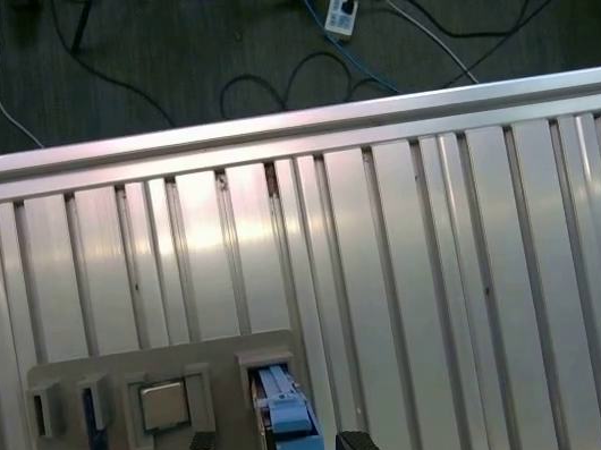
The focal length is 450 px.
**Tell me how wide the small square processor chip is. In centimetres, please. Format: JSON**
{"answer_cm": 3.3}

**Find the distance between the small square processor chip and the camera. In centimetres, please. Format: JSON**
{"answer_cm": 33.3}

